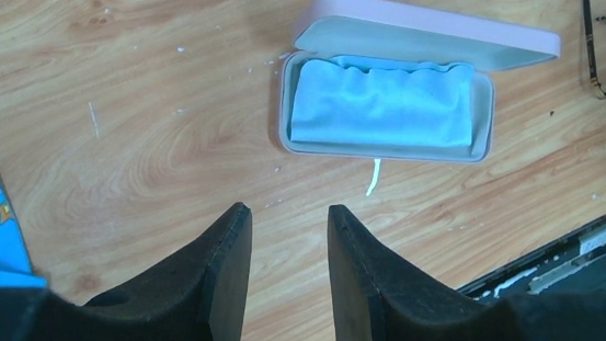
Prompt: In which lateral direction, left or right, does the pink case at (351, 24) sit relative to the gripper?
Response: right

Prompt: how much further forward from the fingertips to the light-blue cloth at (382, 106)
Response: 15.6 centimeters

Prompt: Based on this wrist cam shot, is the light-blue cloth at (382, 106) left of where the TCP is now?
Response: no

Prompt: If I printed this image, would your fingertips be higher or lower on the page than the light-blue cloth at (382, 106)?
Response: lower

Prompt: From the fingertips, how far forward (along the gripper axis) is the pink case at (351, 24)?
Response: 13.9 centimeters

